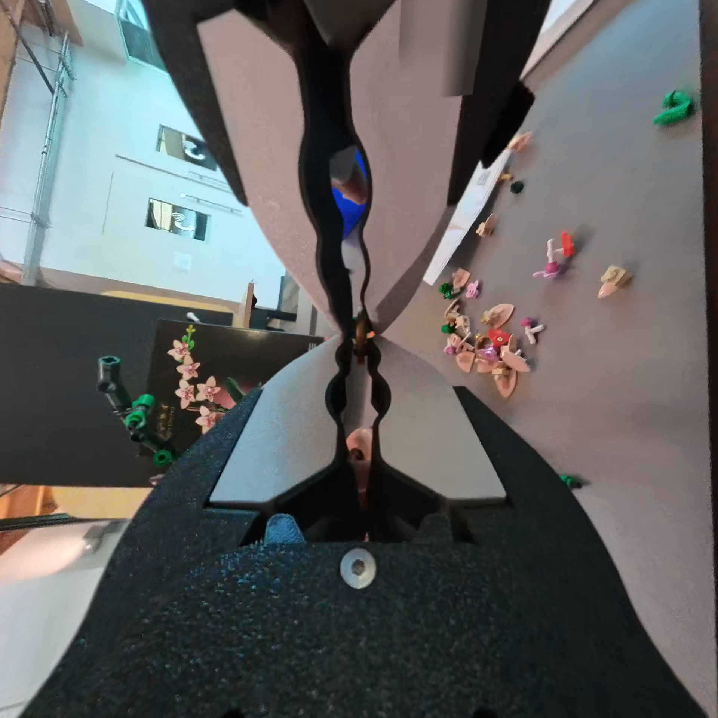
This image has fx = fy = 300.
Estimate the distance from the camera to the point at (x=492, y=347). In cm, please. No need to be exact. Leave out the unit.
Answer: 21
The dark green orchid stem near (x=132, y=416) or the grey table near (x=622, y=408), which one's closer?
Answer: grey table
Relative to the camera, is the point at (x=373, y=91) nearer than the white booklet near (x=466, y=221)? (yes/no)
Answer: yes
